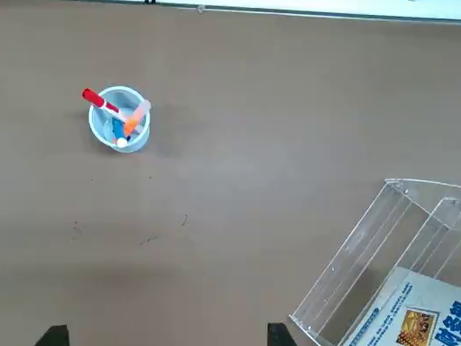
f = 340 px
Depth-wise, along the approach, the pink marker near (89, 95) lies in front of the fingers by 337 millimetres.
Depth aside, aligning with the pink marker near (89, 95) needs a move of 134 millimetres left and 175 millimetres up.
